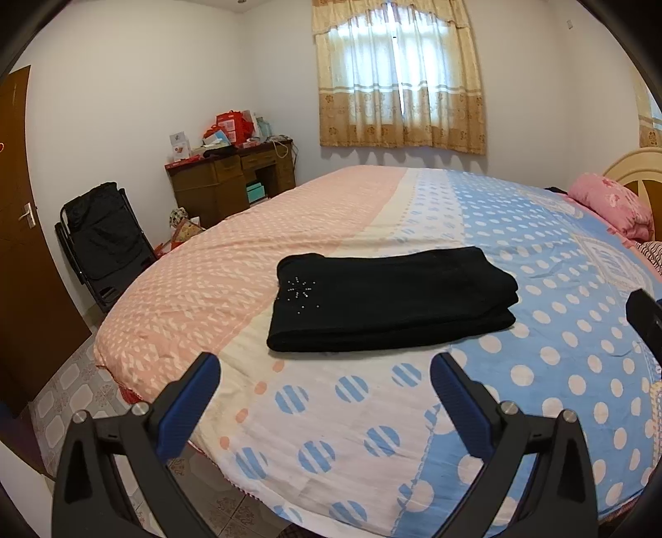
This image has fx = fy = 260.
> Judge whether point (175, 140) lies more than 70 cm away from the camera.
yes
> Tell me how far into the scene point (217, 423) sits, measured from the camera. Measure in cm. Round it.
I'd estimate 18 cm.
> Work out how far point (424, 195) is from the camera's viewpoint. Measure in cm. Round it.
The depth is 75 cm.
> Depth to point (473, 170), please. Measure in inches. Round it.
Approximately 70 in.
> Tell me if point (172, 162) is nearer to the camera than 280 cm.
yes
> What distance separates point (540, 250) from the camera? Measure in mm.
Approximately 402 mm.
